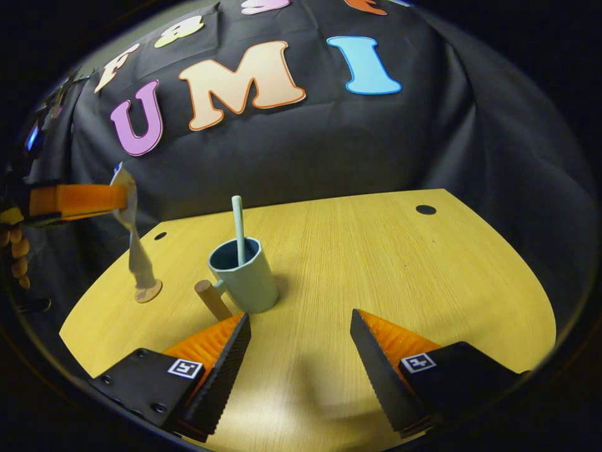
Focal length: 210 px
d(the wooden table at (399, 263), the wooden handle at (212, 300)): 11.6 in
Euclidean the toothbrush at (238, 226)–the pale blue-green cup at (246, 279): 3.4 in
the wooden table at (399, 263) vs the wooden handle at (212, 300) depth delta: 3.9 in
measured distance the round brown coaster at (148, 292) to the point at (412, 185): 31.5 in
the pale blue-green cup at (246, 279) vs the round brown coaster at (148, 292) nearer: The pale blue-green cup
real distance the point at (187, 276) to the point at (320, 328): 12.4 in
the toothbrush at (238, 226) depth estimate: 10.7 in
